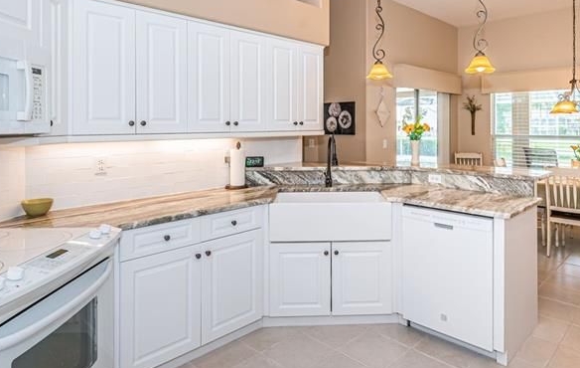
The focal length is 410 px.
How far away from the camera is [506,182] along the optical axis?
9.17 ft

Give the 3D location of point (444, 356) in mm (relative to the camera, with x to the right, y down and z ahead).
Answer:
(981, 1057, 2565)

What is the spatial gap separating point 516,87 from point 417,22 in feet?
5.68

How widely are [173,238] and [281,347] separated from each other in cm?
101

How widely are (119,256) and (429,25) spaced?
5101 millimetres

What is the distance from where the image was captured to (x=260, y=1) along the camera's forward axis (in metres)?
3.07

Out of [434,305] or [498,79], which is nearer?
[434,305]

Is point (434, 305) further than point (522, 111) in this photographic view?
No

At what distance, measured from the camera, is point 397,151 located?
17.4ft

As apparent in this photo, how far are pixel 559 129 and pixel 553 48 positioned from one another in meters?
1.15

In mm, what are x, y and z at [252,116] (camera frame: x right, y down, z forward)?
(-269, -543, 3196)

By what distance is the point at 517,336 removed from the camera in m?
2.53

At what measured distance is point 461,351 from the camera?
2602 millimetres

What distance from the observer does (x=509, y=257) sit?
234cm

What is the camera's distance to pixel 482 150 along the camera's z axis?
19.8 ft

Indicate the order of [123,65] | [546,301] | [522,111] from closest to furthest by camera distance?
[123,65], [546,301], [522,111]

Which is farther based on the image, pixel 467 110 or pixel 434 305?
pixel 467 110

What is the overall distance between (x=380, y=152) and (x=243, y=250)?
2704mm

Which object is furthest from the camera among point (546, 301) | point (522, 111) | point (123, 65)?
point (522, 111)

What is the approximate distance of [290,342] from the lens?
2.82 m

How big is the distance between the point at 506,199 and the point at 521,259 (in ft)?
1.27

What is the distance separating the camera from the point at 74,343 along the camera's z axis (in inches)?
74.6

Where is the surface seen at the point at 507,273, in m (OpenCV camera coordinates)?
(1.29, 0.51, 2.32)
